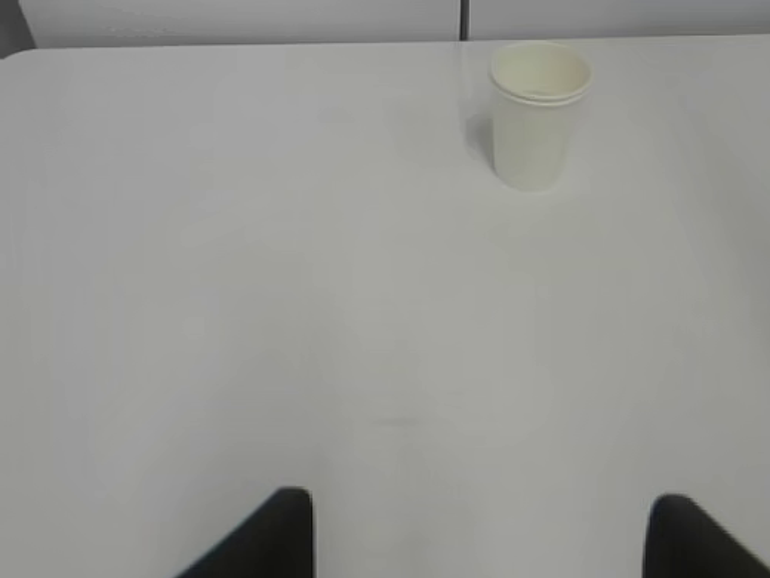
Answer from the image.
Q1. Does a 9 centimetres opening suffice to grasp the paper cup @ [541, 77] across its width? (Y/N)
A1. Y

Q2. Please estimate the real-world length of the paper cup @ [541, 77], taking its longest visible dimension. (in cm)
A2. About 10.3 centimetres

